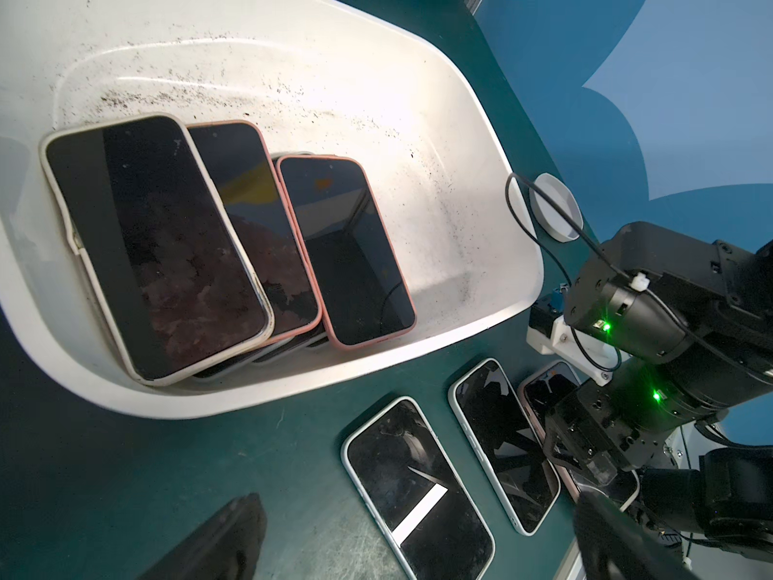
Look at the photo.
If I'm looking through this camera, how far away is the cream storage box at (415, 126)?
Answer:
37.4 cm
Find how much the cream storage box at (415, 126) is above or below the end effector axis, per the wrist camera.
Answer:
up: 9.9 cm
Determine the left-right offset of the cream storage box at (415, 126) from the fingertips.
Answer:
left: 0.6 cm
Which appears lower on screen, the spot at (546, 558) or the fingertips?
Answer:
the spot at (546, 558)
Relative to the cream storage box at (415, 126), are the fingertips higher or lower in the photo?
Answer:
lower
